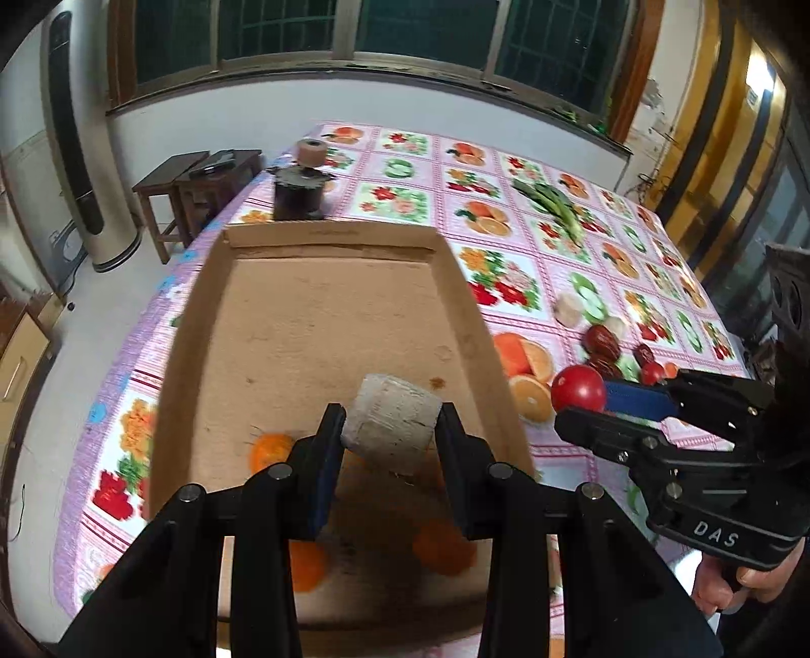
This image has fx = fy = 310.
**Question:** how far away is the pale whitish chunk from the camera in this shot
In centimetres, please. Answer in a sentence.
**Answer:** The pale whitish chunk is at a depth of 10.0 centimeters.

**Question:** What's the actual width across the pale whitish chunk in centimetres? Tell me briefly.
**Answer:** Measured across, the pale whitish chunk comes to 2.8 centimeters.

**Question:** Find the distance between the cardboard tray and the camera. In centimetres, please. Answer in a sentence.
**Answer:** The distance from the camera to the cardboard tray comes out to 23.9 centimeters.

